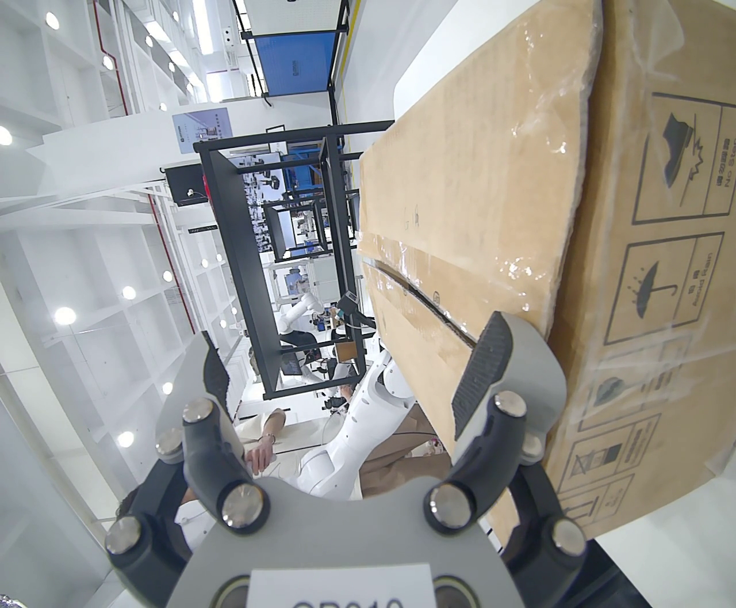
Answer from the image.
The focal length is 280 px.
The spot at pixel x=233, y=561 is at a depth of 0.05 m.
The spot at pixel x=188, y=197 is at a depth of 3.19 m.
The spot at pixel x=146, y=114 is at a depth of 2.79 m.
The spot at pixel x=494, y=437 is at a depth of 0.07 m.
